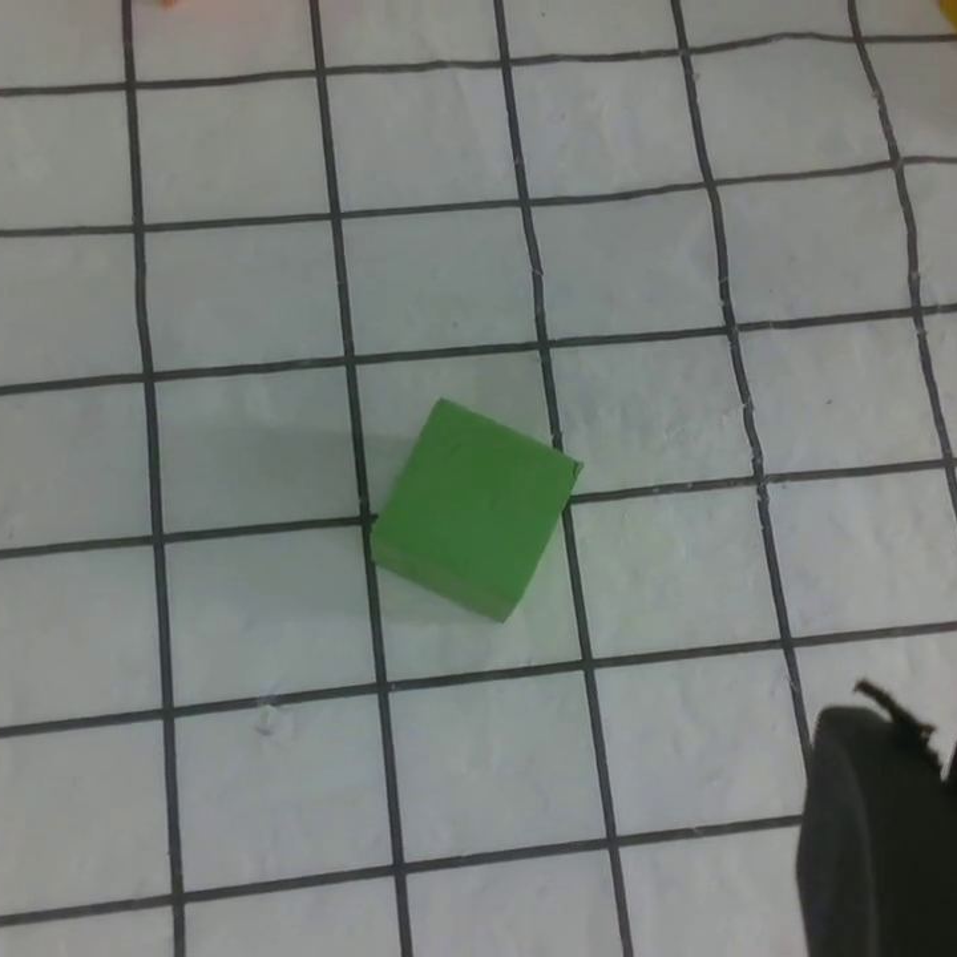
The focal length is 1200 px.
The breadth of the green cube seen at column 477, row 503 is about 3.4 centimetres.
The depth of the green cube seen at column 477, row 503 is 25.5 centimetres.
